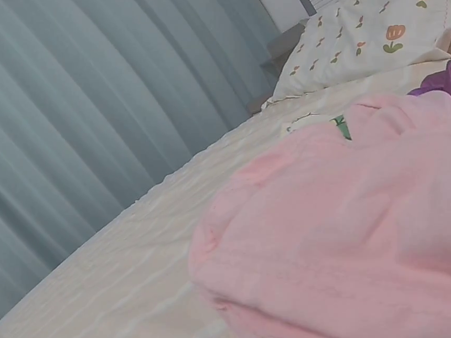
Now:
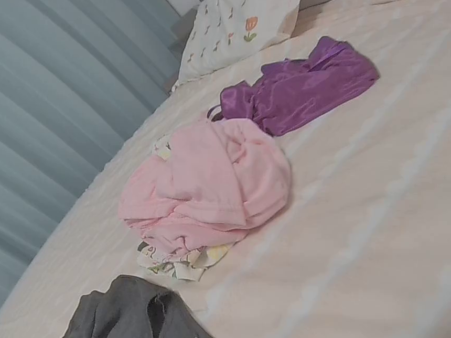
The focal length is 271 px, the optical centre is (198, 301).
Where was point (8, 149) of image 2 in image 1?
[60, 135]
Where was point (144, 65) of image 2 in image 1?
[231, 77]
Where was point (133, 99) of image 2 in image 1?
[212, 112]
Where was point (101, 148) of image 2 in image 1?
[163, 158]
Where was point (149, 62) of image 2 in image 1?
[237, 75]
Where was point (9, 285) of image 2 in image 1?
[27, 286]
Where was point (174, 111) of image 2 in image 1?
[271, 123]
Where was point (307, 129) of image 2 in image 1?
out of view
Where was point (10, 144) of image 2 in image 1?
[63, 130]
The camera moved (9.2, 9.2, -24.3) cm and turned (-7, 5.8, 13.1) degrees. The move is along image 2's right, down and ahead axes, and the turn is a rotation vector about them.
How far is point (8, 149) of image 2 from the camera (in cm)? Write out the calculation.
In image 1: (60, 135)
Lens distortion: too large to triangulate
Depth ≈ 109.4 cm
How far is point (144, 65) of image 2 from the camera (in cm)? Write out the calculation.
In image 1: (231, 77)
Lens distortion: too large to triangulate
Depth ≈ 118.1 cm
